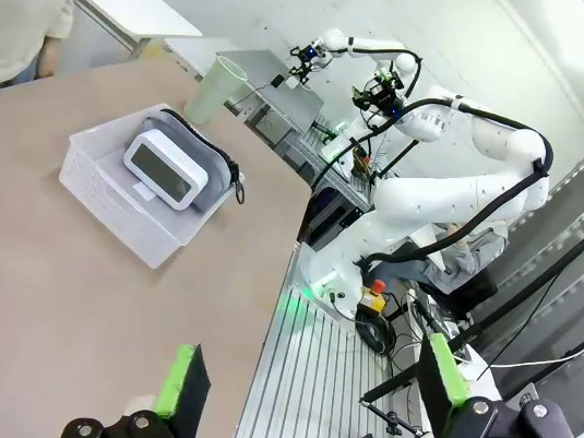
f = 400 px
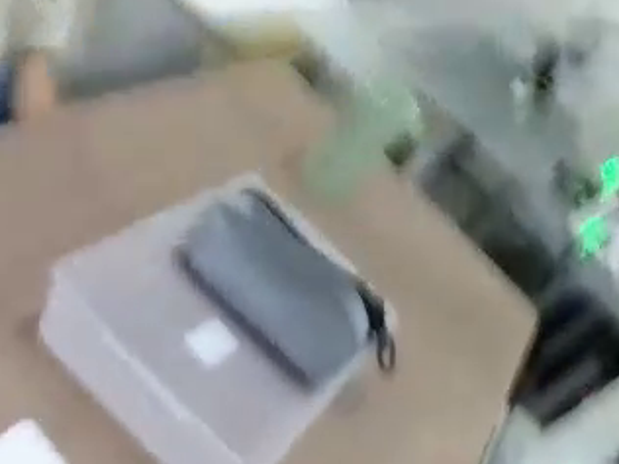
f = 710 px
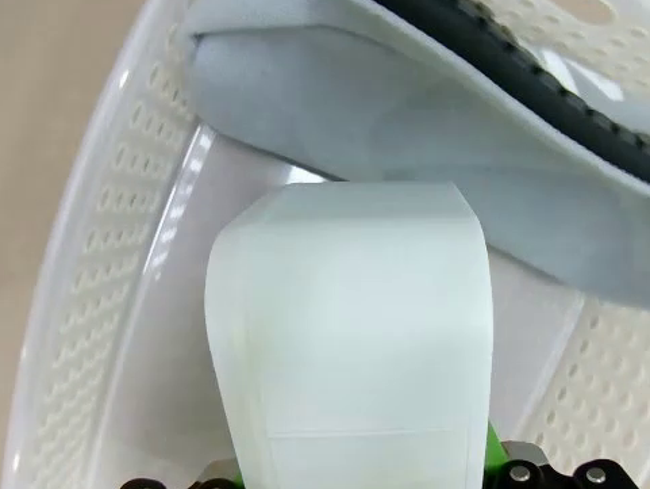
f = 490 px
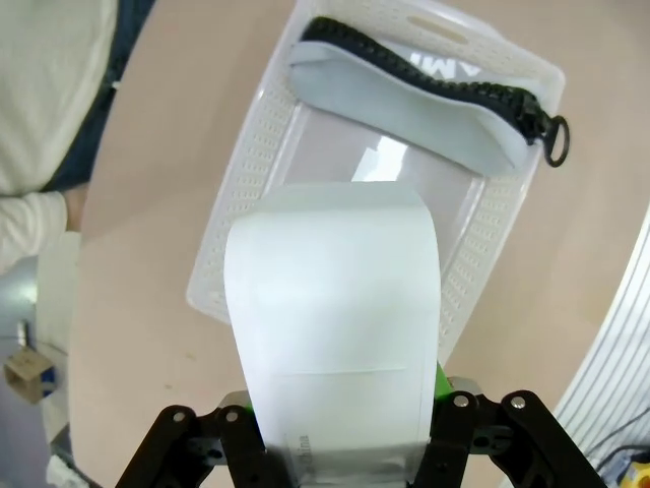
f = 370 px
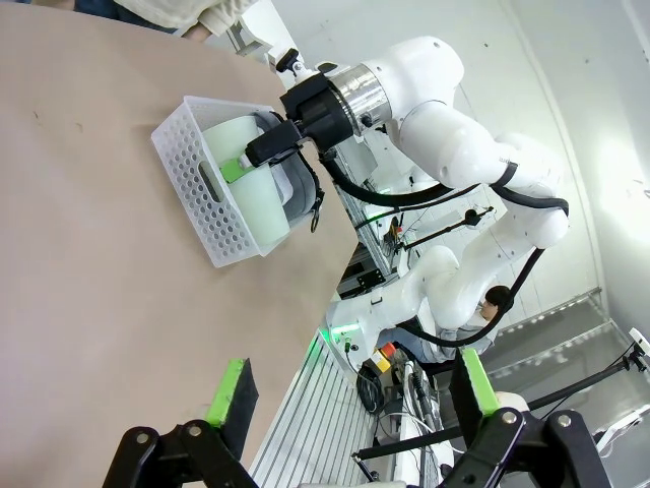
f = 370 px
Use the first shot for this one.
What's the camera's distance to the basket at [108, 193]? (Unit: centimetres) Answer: About 47.5 cm.
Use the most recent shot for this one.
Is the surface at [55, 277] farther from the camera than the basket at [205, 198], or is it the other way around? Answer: The basket at [205, 198].
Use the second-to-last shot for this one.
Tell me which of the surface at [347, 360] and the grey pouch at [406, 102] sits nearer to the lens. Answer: The surface at [347, 360].
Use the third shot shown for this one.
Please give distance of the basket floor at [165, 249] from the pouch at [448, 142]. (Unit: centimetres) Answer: About 11.6 cm.
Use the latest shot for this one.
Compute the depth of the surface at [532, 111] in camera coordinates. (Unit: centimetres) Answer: About 257.8 cm.
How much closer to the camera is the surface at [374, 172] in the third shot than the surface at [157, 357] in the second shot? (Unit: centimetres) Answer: 42.4 cm.
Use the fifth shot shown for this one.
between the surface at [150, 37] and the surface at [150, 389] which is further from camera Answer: The surface at [150, 37].
